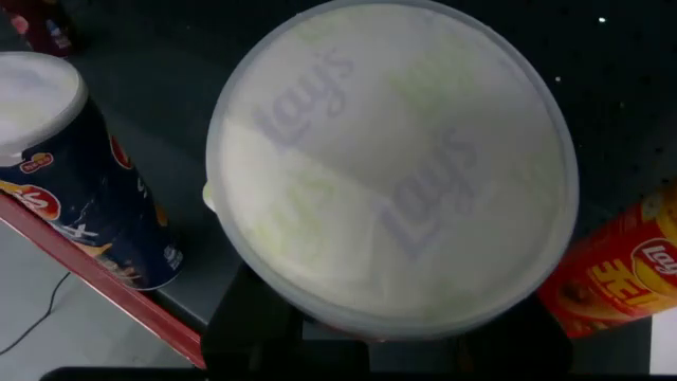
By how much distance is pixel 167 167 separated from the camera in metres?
0.390

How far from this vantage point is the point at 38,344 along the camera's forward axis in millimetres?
1097

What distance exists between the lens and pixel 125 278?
0.297 metres

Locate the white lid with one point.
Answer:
(391, 168)

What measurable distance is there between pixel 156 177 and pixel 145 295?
0.130 m

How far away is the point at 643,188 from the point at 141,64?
597 millimetres

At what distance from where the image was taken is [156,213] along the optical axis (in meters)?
0.274

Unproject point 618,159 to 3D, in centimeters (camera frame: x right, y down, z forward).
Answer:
(23.3, -2.7, 28.3)

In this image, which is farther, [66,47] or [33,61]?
[66,47]

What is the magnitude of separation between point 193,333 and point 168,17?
1.377 feet

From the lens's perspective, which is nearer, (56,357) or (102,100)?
(102,100)

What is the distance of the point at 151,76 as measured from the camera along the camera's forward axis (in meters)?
0.476

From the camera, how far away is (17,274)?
1189 millimetres

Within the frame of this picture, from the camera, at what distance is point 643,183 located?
0.285 metres

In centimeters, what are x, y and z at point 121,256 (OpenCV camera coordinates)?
(-16.0, 4.9, 26.1)

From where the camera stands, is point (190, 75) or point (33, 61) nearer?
point (33, 61)

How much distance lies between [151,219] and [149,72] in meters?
0.307

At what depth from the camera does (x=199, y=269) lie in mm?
326
